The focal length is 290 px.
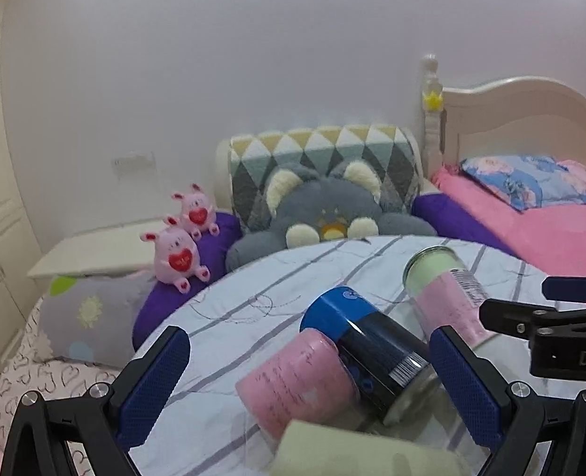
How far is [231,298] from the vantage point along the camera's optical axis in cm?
33.2

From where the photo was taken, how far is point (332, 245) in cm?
42.1

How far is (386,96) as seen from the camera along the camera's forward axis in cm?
99.7

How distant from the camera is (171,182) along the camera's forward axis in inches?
45.73

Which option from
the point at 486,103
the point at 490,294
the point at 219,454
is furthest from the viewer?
the point at 486,103

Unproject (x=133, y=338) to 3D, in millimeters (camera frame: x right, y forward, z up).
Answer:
(-326, 501, -200)

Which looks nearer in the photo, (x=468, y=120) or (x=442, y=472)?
(x=442, y=472)

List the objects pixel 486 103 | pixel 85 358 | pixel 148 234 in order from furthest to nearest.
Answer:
pixel 486 103
pixel 85 358
pixel 148 234

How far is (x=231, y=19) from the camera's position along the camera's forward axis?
847mm

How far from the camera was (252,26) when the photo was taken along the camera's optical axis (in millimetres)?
866

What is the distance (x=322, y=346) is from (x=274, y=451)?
0.089m

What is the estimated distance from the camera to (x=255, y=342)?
0.878 ft

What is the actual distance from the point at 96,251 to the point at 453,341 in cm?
134.4

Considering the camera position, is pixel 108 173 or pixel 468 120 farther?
pixel 108 173

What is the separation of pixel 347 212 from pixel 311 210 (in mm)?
105

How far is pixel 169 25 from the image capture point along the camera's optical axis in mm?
835

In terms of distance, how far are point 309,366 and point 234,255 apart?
2.106 feet

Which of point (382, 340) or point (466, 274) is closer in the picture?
point (382, 340)

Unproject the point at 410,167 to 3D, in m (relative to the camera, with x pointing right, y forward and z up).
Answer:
(0.405, 0.934, 0.249)

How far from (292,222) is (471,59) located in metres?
1.038

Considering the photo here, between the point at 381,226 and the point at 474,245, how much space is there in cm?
45.4

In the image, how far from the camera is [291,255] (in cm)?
40.5

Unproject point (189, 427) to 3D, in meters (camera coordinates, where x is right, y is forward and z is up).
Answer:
(-0.084, 0.184, -0.149)
